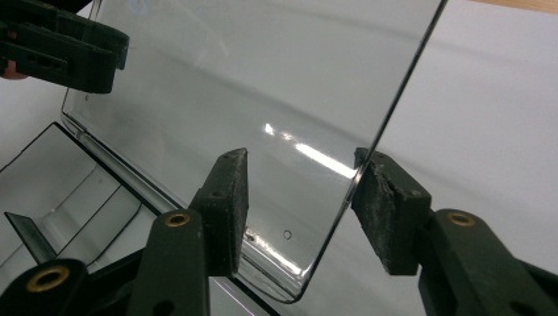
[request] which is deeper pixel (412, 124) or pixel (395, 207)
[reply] pixel (412, 124)
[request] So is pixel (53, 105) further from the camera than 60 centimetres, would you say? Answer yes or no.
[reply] no
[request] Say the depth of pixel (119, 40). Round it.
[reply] 18 centimetres
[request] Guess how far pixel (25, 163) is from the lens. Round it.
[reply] 23 centimetres
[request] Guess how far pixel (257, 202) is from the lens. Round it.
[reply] 16 centimetres
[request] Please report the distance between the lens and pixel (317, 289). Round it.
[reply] 14 centimetres
